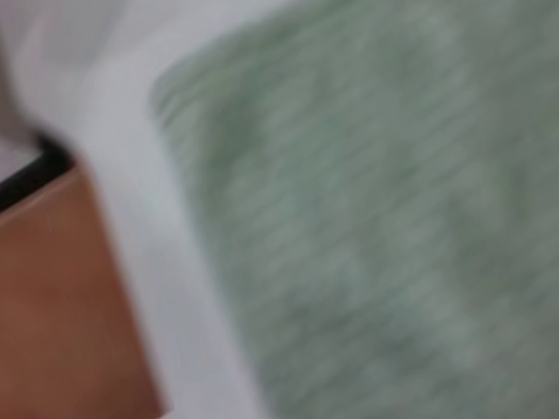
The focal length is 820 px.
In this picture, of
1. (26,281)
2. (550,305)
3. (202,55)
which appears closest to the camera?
(550,305)

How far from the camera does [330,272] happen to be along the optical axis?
29.0 centimetres

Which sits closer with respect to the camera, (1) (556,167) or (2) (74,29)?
(1) (556,167)

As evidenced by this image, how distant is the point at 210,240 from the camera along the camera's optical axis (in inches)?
12.39

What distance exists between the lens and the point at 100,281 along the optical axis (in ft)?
4.132

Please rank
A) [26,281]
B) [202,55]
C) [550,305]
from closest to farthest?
[550,305], [202,55], [26,281]

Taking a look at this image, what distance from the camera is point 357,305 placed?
283 millimetres

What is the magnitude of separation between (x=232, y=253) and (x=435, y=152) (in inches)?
3.31

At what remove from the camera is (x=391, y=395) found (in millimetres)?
271

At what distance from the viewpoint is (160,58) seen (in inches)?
13.75

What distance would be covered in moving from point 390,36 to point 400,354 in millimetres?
116

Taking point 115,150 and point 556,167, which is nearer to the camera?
point 556,167

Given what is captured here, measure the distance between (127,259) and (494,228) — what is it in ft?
0.475

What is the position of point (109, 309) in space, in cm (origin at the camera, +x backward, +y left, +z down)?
(-123.9, 24.9, 14.6)

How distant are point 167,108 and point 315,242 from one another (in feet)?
0.282

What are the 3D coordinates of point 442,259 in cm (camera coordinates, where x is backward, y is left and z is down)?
(-27.4, -5.4, 1.7)

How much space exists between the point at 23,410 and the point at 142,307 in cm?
101.9

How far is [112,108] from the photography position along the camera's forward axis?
0.354 m

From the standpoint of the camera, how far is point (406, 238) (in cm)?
28.1

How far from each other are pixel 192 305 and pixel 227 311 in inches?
0.60

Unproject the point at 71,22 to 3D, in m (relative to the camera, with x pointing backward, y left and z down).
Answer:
(-0.378, 0.094, -0.085)

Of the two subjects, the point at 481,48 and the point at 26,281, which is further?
the point at 26,281

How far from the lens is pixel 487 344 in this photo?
0.261 m
